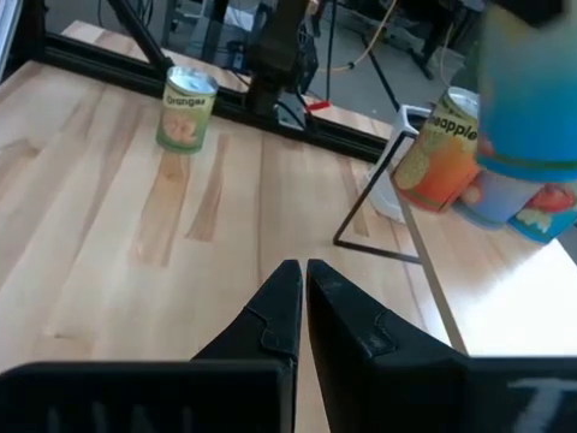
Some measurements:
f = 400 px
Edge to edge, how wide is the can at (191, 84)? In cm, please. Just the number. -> 6.2
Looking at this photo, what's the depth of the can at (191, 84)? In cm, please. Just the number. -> 50.1
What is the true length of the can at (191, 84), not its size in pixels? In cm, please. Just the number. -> 11.2
